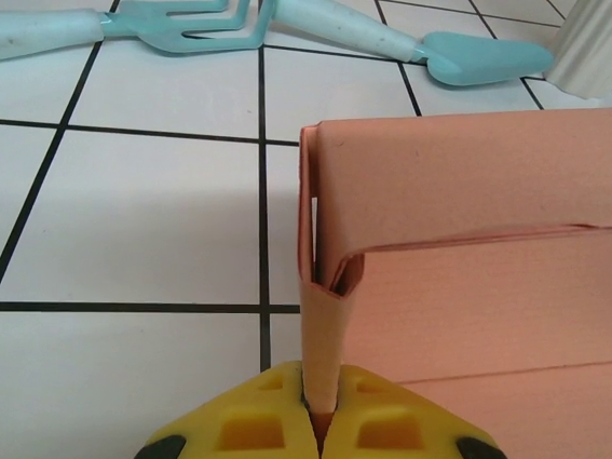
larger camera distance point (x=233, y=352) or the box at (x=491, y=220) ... point (x=233, y=352)
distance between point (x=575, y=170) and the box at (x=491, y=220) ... 2.4 centimeters
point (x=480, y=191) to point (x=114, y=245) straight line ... 15.3 centimeters
